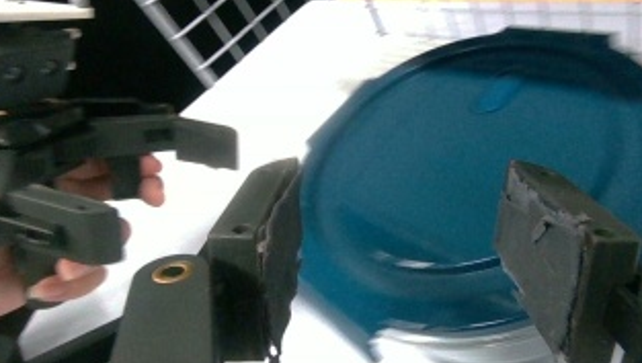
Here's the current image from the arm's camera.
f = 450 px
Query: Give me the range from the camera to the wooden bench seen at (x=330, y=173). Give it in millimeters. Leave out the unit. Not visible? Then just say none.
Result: none
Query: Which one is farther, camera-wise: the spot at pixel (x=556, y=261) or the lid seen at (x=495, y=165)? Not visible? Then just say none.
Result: lid seen at (x=495, y=165)
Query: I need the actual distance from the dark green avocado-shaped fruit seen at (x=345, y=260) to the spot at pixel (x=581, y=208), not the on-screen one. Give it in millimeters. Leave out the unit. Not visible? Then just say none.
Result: none
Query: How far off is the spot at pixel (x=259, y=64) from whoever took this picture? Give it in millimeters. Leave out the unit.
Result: 523
